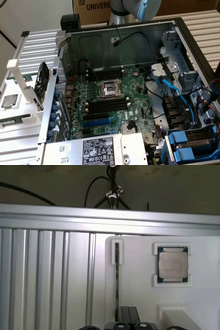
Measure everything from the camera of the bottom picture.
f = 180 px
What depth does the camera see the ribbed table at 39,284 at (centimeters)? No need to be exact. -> 27
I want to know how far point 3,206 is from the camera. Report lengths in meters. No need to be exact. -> 0.27
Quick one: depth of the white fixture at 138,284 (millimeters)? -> 266
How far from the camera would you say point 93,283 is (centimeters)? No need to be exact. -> 27
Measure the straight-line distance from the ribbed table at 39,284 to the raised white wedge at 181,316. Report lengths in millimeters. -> 212
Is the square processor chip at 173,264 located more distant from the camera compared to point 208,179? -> no
